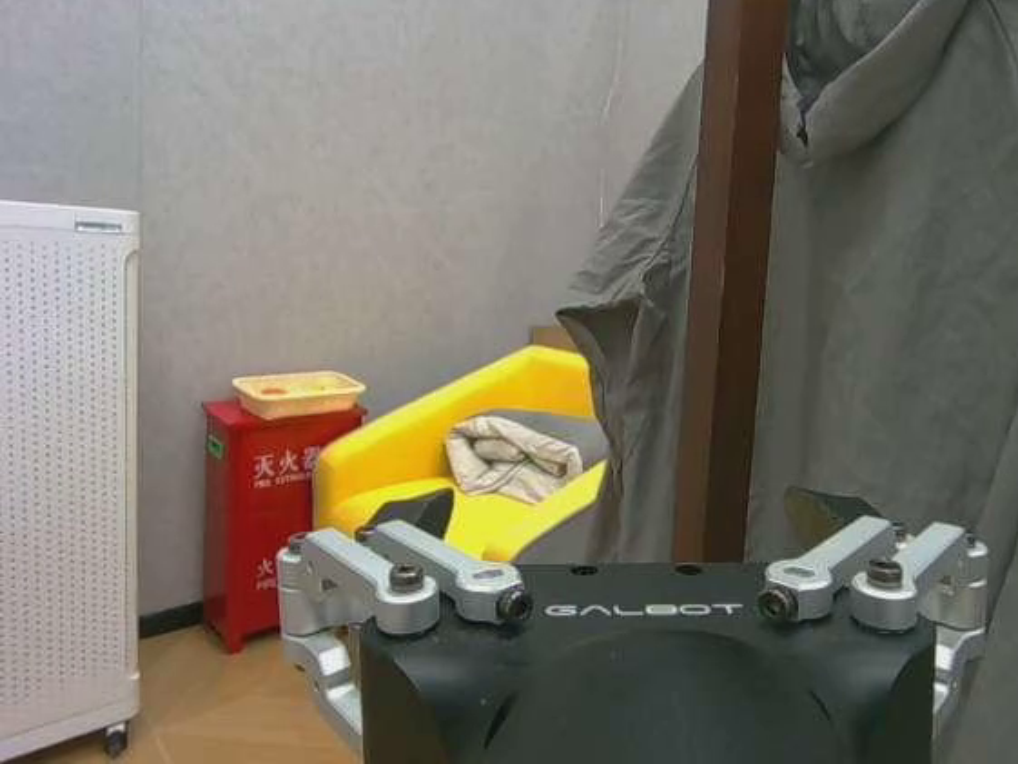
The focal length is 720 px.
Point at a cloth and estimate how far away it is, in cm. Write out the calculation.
Location: (518, 454)
Endpoints: (521, 499), (530, 412)
Span in pixels = sqrt((530 - 521)**2 + (499 - 412)**2) = 87 px
True span ~ 23.4 cm
Depth = focal length * true span / span in pixels = 720 * 23.4 / 87 = 193.7 cm
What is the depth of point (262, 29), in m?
1.778
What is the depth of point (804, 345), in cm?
49.1
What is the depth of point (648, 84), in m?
2.505
